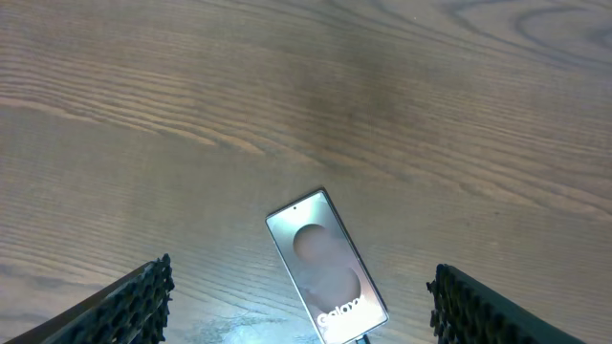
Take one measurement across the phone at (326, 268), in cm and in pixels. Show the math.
Actual size ≈ 8.0 cm
Endpoints: (294, 285), (358, 253)
Size in pixels = √((358 - 294)² + (285 - 253)²) = 72 px
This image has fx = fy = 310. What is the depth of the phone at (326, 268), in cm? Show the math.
Distance = focal length × actual size / size in pixels = 310 × 8.0 / 72 = 34.4 cm
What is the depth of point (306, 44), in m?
0.413
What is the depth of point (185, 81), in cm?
40.2
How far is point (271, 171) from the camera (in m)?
0.380
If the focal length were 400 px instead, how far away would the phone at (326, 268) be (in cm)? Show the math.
Distance = focal length × actual size / size in pixels = 400 × 8.0 / 72 = 44.4 cm
